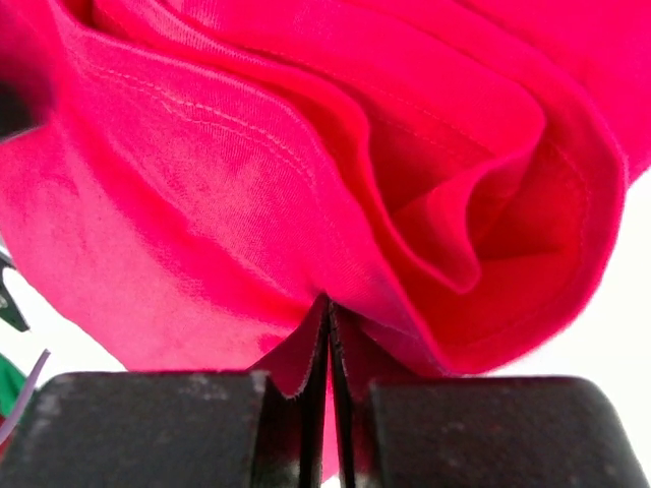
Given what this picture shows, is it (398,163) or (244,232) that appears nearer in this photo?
(398,163)

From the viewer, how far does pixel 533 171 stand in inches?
3.88

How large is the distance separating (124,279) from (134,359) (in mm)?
53

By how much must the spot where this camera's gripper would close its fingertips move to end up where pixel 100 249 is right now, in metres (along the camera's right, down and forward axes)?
(-0.100, -0.018, 0.022)

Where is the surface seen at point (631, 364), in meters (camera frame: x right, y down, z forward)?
(0.085, 0.033, 0.113)

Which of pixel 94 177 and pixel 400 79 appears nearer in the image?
pixel 400 79

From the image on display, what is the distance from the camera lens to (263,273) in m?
0.14

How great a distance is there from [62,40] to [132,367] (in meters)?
0.15

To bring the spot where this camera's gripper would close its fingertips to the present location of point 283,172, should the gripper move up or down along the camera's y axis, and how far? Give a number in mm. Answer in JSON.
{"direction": "up", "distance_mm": 41}

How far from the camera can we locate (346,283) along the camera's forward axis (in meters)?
0.12

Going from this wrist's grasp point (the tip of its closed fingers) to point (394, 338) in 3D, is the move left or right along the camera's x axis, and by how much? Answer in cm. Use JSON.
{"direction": "right", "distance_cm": 2.1}

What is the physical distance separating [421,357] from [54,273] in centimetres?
17.6

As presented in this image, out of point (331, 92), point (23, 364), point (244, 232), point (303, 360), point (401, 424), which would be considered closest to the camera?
point (401, 424)

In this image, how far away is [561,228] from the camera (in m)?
0.10

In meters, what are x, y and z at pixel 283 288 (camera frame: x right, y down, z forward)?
(-0.018, 0.014, 0.145)

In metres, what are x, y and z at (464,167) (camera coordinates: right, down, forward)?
(0.034, -0.022, 0.104)

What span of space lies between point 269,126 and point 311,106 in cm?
1.4

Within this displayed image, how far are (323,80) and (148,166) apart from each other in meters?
0.08

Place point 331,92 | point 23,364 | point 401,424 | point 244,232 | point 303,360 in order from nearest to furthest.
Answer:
1. point 401,424
2. point 303,360
3. point 331,92
4. point 244,232
5. point 23,364

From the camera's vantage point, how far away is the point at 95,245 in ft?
0.56

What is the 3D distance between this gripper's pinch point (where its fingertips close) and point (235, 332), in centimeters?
4.3

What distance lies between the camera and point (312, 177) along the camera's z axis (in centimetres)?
11.6

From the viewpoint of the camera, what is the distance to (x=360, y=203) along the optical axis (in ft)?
0.37

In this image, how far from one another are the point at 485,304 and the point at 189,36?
0.12m

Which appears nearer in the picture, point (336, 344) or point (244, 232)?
point (336, 344)

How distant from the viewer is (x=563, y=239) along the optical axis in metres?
0.10

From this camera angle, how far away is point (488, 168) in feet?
0.32
